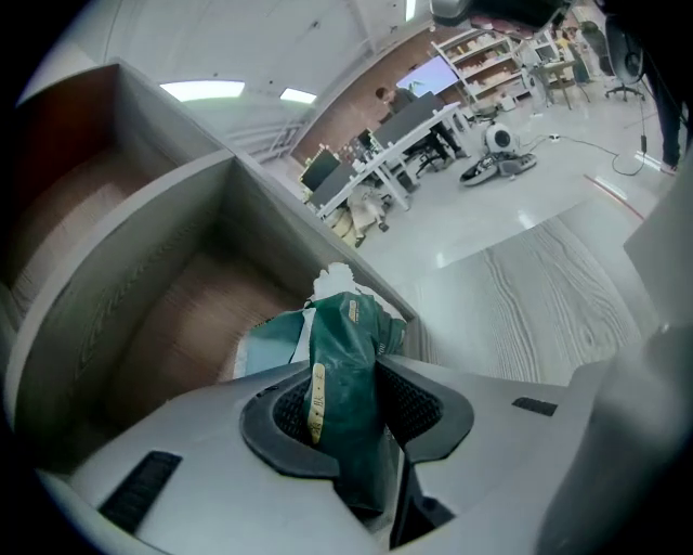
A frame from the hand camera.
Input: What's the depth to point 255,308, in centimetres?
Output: ~19.3 centimetres
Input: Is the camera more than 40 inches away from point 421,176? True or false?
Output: True
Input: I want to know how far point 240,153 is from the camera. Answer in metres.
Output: ~0.108 metres
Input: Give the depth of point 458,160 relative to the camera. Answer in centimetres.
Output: ~174.1 centimetres
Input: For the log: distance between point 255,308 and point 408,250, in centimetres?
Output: ~155.3 centimetres
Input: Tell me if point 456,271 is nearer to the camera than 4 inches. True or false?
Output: False
